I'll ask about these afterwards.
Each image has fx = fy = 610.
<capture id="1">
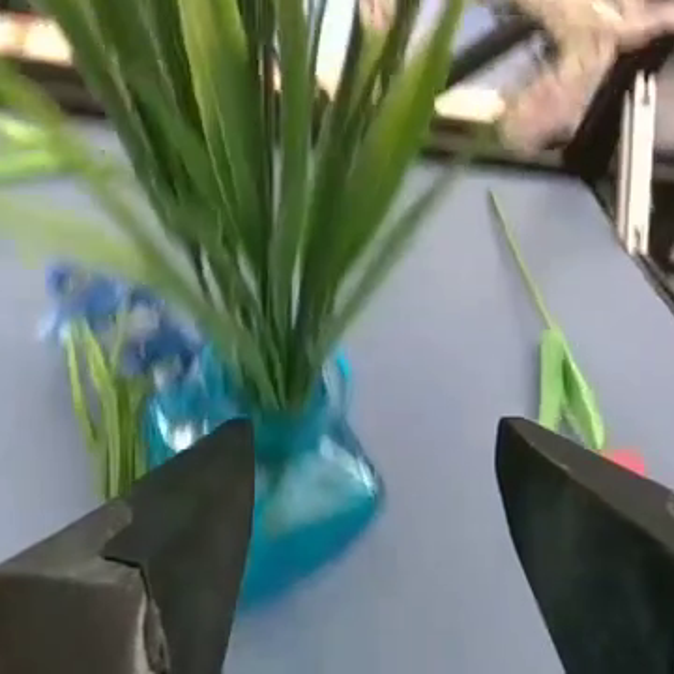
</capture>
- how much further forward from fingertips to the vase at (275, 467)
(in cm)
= 6.9
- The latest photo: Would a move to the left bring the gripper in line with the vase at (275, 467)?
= yes
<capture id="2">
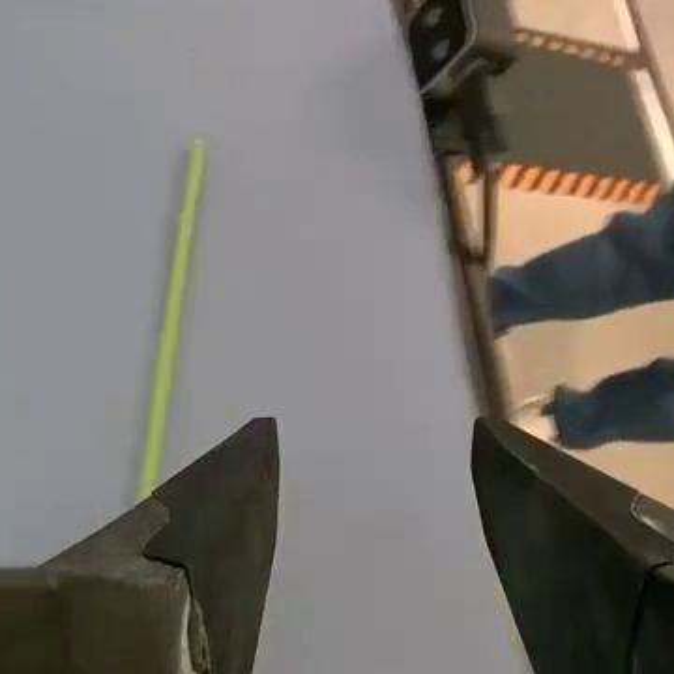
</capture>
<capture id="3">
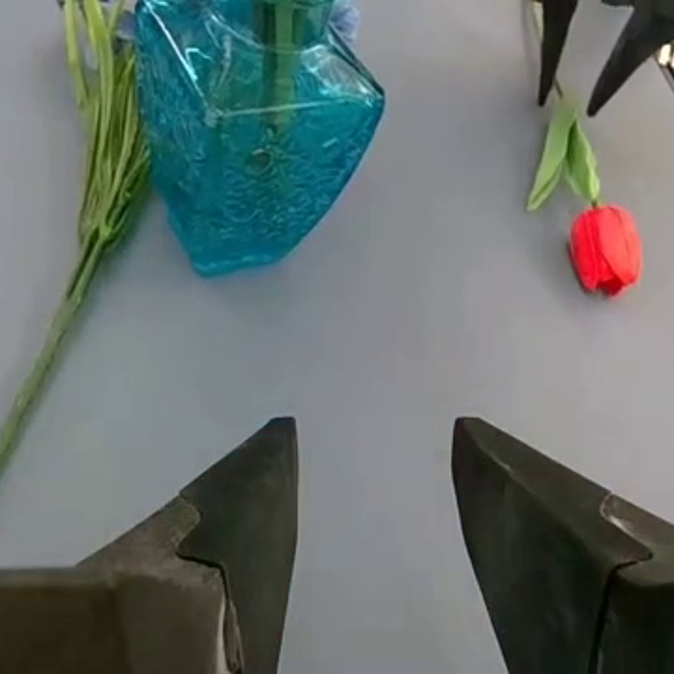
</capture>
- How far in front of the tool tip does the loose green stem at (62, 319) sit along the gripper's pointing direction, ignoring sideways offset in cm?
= 11.7
